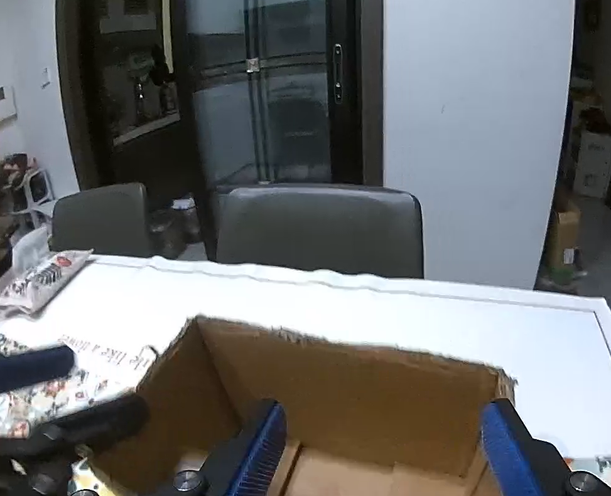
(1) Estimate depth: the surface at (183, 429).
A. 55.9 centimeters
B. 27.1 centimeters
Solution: B.
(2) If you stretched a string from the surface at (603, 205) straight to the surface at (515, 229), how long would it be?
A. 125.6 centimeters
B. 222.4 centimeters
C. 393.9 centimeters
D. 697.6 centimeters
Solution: B.
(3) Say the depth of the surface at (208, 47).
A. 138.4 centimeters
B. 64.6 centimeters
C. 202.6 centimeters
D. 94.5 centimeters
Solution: A.
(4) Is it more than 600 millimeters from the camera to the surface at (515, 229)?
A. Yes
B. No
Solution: A.
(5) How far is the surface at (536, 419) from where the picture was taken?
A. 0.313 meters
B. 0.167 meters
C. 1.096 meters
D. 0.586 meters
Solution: A.
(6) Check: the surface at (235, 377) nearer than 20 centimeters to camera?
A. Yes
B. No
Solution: B.
